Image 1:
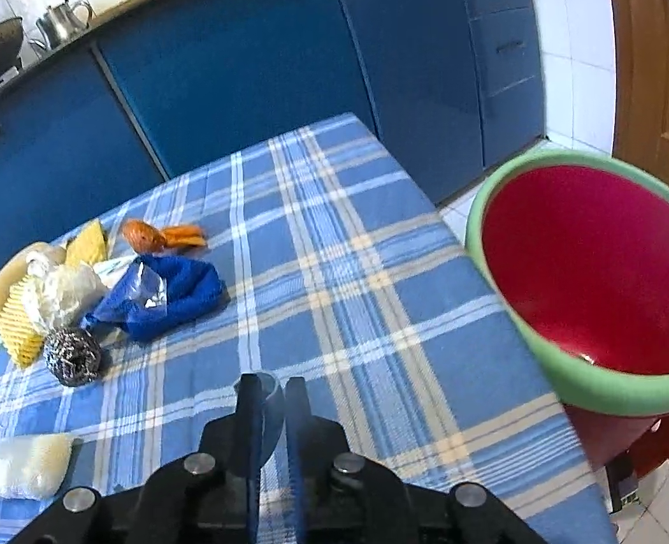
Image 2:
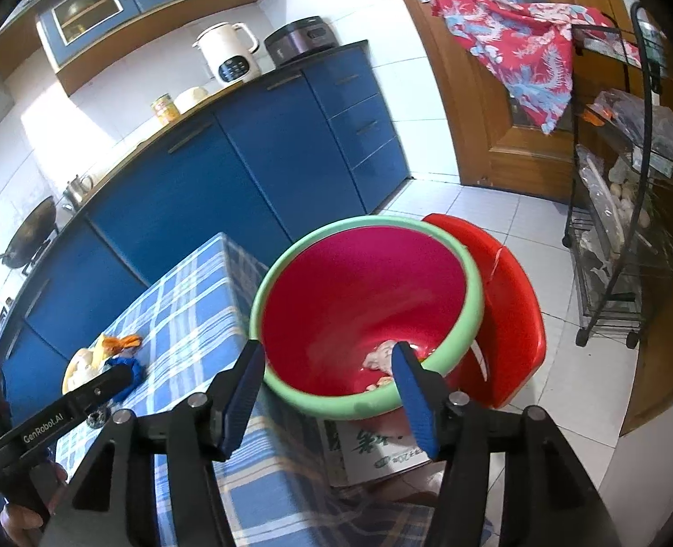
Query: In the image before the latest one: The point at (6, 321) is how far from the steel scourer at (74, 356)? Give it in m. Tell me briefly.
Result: About 0.16 m apart.
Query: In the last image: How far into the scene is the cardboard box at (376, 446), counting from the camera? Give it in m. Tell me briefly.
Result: Roughly 0.36 m.
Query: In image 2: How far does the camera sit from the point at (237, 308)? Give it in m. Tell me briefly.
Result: Somewhere near 0.31 m.
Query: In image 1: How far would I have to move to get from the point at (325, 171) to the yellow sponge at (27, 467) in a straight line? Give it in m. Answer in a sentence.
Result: My estimate is 0.34 m.
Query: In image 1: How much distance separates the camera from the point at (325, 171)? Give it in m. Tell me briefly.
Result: Roughly 0.36 m from the viewpoint.
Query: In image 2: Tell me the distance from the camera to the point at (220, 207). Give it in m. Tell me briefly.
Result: 0.77 m.
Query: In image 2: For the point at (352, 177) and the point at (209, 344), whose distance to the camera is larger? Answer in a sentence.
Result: The point at (352, 177) is farther.
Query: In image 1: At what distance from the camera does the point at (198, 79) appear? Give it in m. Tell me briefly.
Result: Estimated at 0.60 m.
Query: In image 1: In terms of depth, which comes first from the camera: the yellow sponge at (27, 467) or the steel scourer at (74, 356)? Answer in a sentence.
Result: The yellow sponge is closer to the camera.
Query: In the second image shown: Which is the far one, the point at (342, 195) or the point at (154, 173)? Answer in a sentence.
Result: I think the point at (342, 195).
